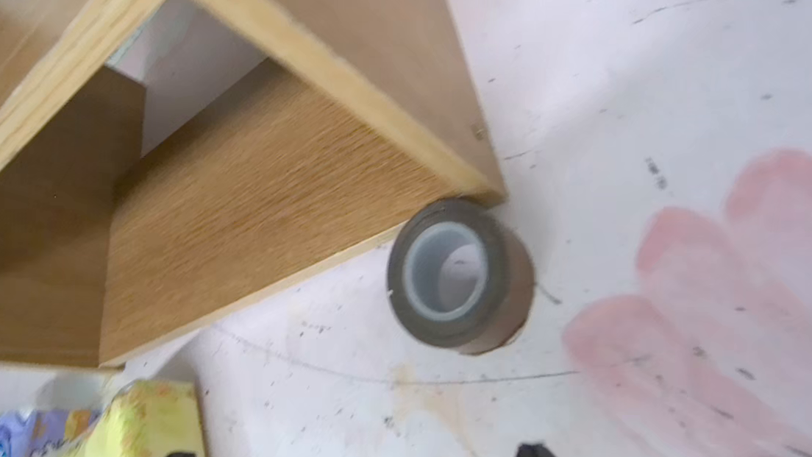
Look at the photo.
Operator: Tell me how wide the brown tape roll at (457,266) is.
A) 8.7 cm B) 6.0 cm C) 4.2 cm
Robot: B)
